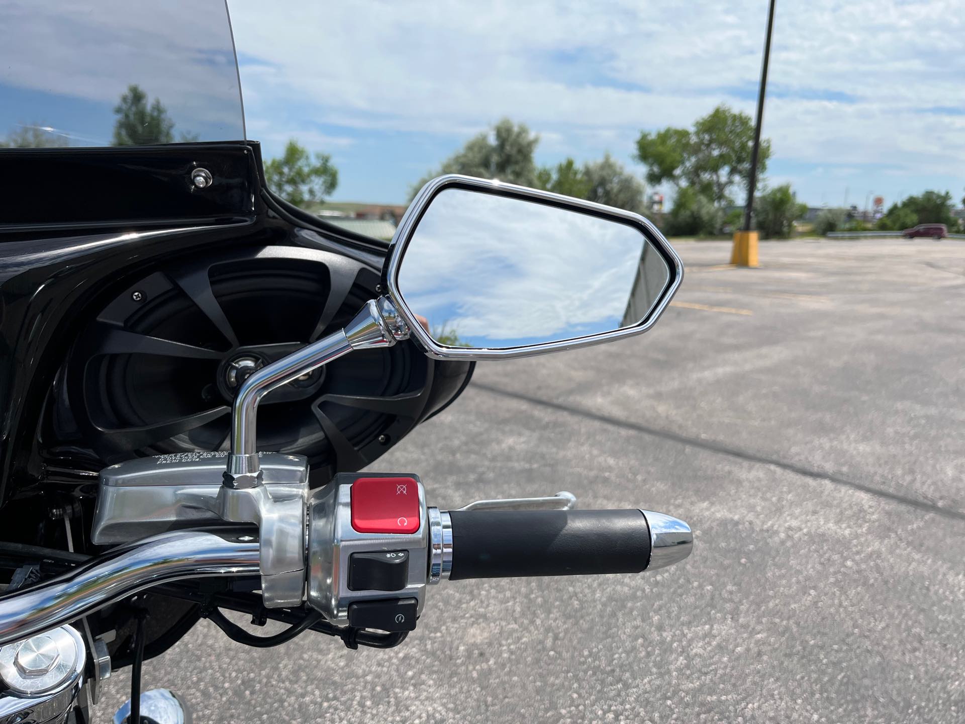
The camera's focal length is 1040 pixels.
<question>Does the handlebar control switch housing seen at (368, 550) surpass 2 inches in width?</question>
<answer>Yes.</answer>
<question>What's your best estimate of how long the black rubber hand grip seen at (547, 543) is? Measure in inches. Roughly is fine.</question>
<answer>5 inches.</answer>
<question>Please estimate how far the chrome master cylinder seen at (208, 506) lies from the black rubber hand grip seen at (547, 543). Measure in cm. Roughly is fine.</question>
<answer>21 centimetres.</answer>
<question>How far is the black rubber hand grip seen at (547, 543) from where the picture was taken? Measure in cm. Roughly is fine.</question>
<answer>62 centimetres.</answer>
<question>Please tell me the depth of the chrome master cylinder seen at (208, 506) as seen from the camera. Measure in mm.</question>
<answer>652 millimetres.</answer>
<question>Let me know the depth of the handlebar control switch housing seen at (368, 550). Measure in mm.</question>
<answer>578 millimetres.</answer>
